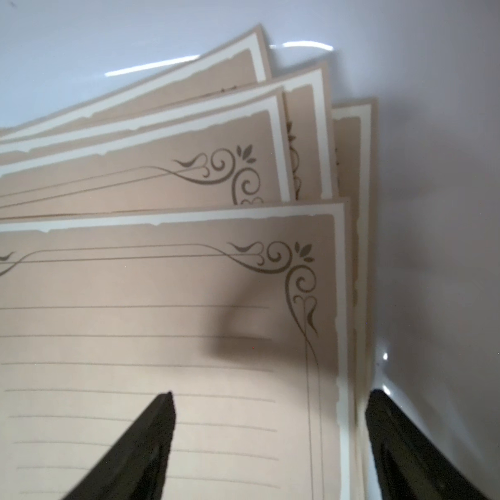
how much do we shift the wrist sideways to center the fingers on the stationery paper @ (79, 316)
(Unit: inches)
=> Looks like 3.1 in to the left.
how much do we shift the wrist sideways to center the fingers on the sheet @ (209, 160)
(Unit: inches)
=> Looks like 0.8 in to the left.
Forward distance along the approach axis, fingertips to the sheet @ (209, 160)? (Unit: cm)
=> 4.2 cm along the approach axis.
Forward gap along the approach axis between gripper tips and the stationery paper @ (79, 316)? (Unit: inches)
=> 1.2 in along the approach axis.
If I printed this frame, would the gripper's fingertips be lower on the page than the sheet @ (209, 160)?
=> Yes.
